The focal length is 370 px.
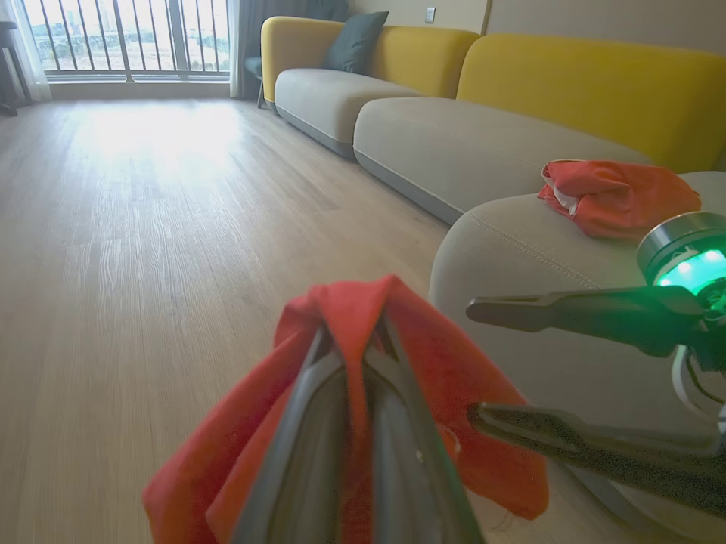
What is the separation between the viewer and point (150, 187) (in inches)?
58.80

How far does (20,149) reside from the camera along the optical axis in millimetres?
1772

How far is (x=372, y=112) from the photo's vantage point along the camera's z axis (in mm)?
1626

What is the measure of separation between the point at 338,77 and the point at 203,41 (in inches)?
78.47

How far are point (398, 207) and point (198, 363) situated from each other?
3.242 feet

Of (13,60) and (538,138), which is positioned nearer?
(538,138)

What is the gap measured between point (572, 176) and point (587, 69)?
45.03 inches

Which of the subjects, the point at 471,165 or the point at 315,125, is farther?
the point at 315,125

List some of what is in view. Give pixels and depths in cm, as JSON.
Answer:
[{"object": "grey seat", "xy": [529, 250], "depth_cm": 57.3}]

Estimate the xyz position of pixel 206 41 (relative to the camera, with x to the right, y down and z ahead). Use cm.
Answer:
(-146.4, -215.4, 333.7)

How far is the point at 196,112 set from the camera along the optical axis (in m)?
2.713

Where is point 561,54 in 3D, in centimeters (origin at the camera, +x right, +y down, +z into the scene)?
(80.2, -88.5, 143.6)

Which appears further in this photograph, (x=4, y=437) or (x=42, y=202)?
(x=42, y=202)

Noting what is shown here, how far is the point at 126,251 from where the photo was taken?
1093mm

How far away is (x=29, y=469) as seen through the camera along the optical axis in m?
0.567

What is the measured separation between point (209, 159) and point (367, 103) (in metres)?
0.830

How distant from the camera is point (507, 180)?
1060mm

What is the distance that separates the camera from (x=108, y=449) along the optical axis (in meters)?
0.608
